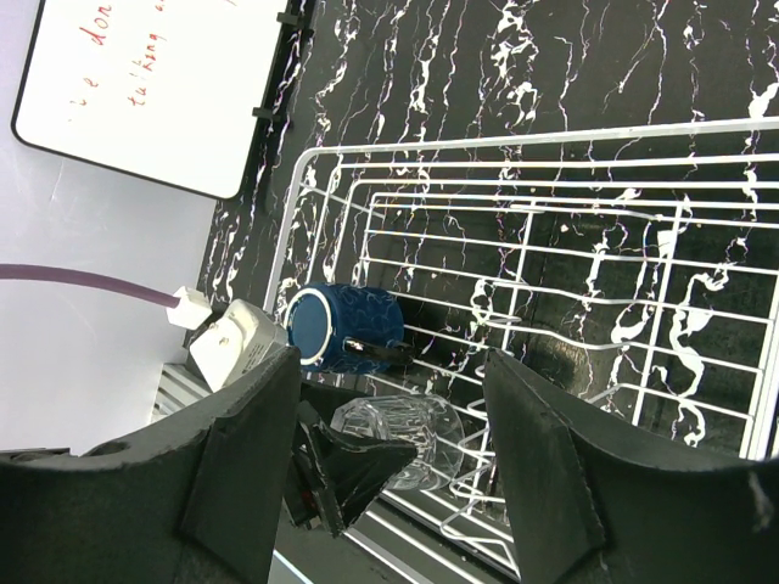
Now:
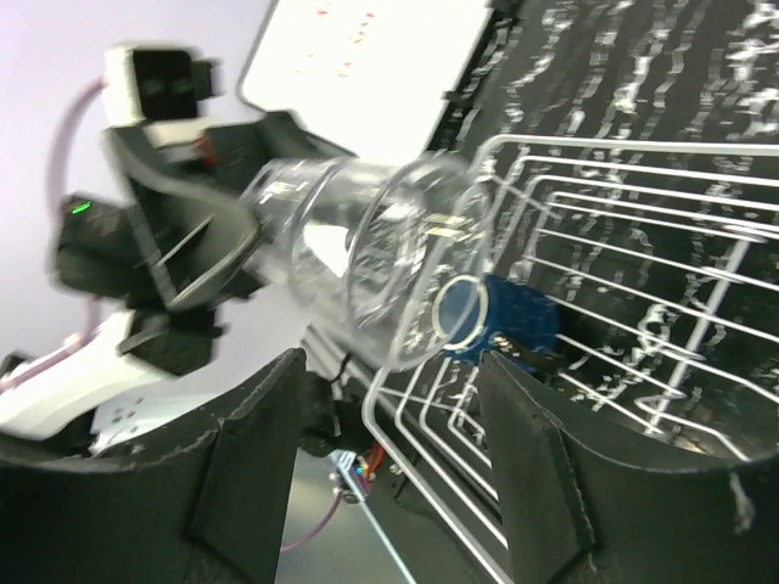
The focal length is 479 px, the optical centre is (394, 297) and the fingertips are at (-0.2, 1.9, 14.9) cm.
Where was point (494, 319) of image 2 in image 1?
[342, 325]
